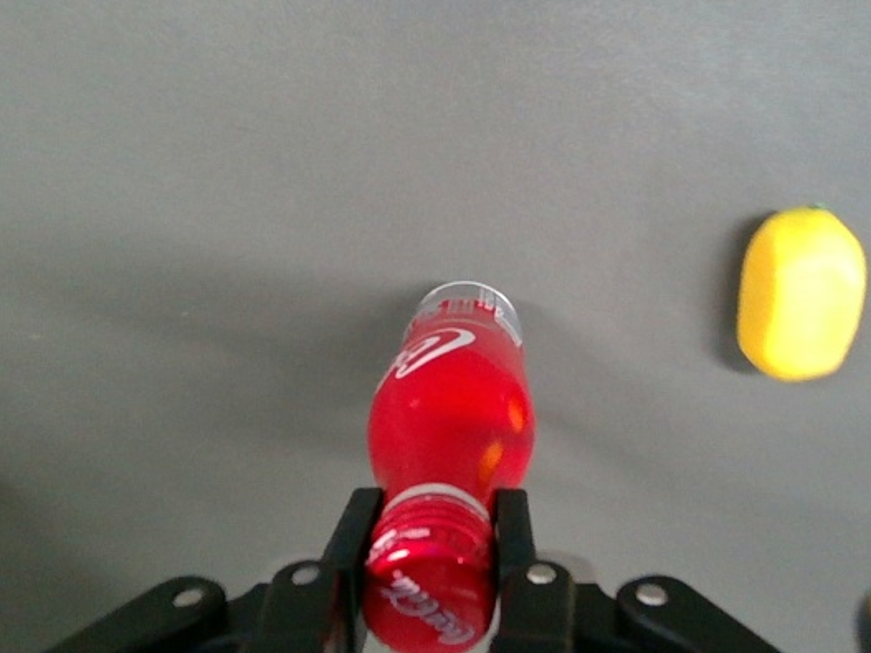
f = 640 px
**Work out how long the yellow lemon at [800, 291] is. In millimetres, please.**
close to 81mm

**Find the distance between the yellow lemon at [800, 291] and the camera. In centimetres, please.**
Somewhere near 28.4cm.

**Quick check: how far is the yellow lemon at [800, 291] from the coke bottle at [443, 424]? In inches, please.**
Around 7.8in.

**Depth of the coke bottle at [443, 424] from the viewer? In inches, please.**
It's about 6.5in away.

